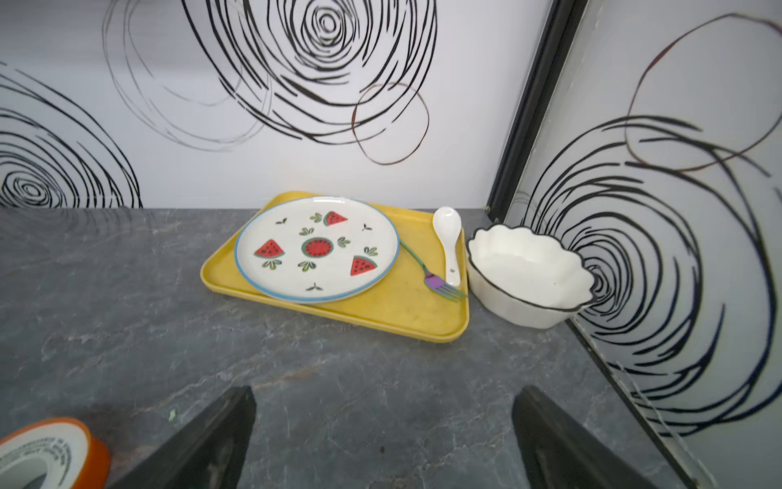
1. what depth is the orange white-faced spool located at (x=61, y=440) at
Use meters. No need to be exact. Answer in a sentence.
The orange white-faced spool located at (x=61, y=440) lies at roughly 0.18 metres from the camera.
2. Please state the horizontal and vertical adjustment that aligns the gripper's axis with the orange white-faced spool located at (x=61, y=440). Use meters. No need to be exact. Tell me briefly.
Move 0.21 metres to the left and 0.10 metres down.
